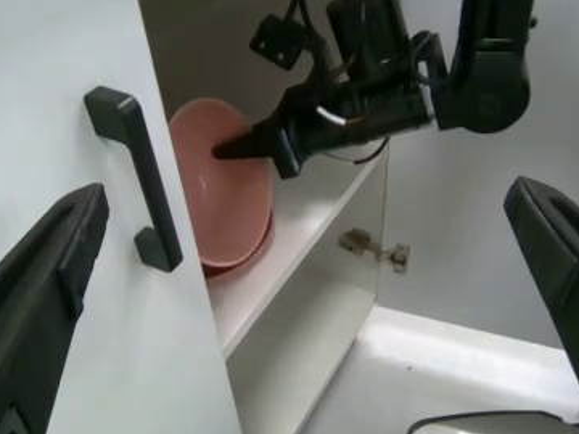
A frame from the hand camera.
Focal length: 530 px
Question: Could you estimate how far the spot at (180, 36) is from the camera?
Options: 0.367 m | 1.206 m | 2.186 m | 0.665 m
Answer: 0.665 m

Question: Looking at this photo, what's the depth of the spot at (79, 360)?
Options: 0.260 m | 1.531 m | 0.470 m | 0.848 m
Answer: 0.260 m

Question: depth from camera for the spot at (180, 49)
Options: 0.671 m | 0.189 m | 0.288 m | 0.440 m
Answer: 0.671 m

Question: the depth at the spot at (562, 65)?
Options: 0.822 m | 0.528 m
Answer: 0.528 m

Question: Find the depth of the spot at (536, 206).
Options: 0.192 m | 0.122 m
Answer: 0.122 m

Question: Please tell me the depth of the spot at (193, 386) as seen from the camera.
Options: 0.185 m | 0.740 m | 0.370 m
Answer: 0.370 m

